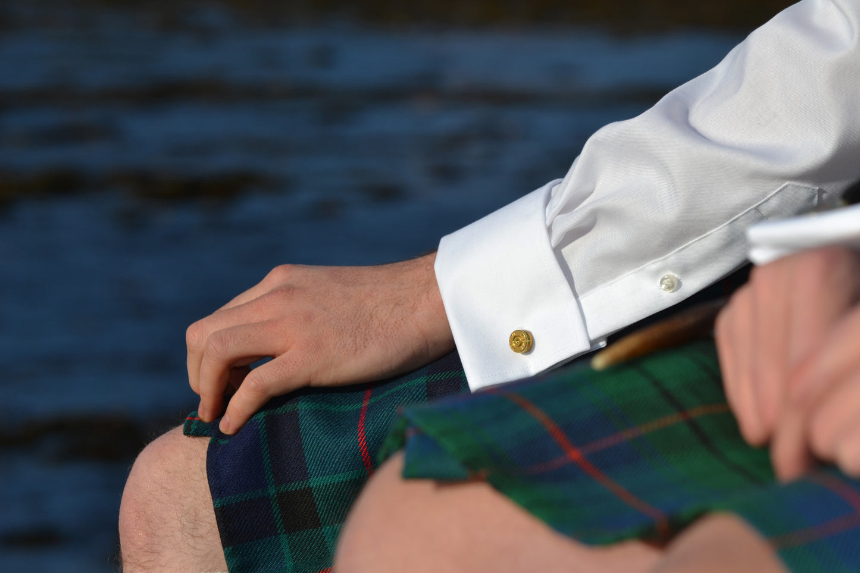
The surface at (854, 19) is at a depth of 63.3 cm.
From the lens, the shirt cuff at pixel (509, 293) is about 66.9 cm away.
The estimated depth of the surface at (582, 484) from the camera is 46.2 cm.
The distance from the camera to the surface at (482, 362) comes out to 65.4 cm.
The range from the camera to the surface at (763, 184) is 64.6 cm.
